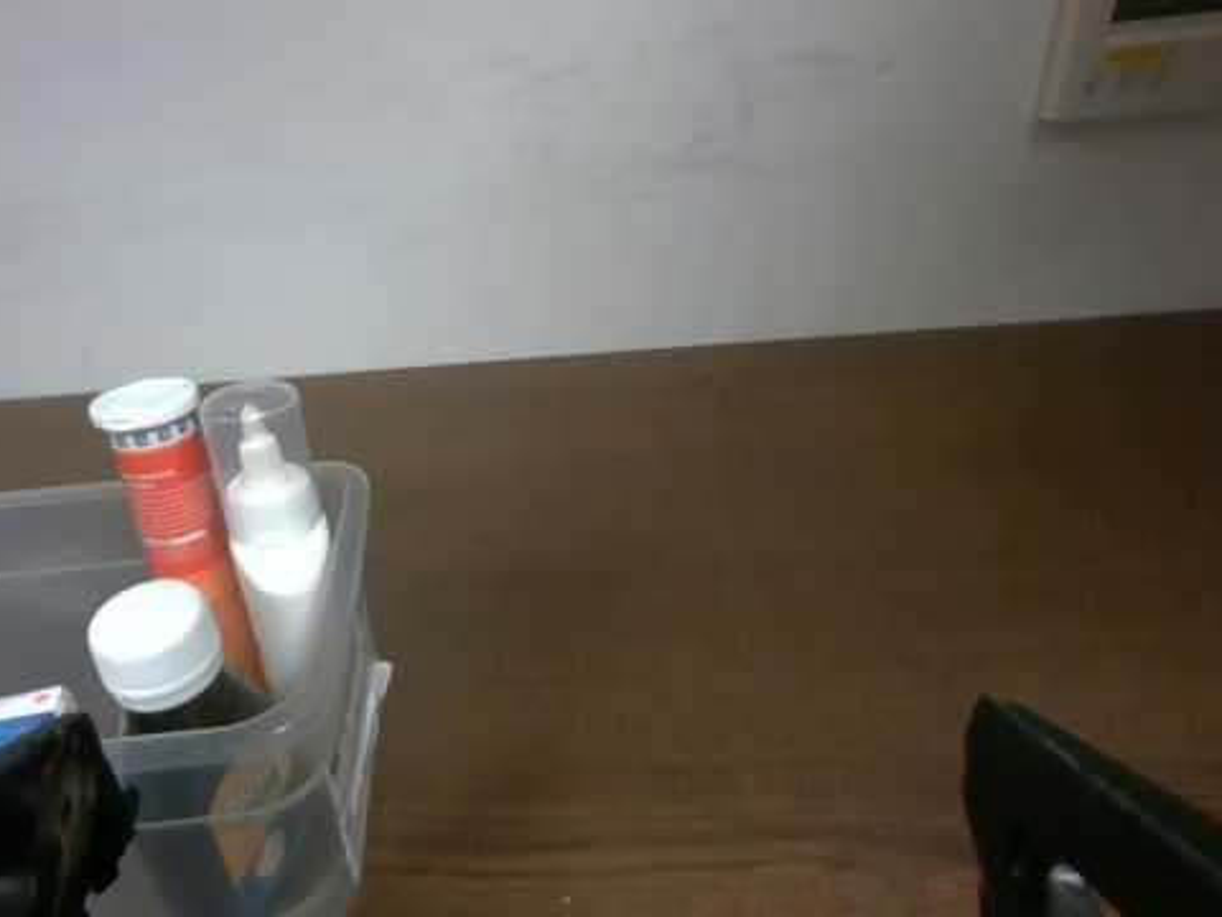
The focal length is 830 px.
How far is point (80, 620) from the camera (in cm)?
34.8
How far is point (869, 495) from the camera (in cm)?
42.6
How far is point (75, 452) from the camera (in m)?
0.56
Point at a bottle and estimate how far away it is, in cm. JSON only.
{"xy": [273, 510], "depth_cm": 25.6}
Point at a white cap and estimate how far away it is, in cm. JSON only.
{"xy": [156, 635], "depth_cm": 21.3}
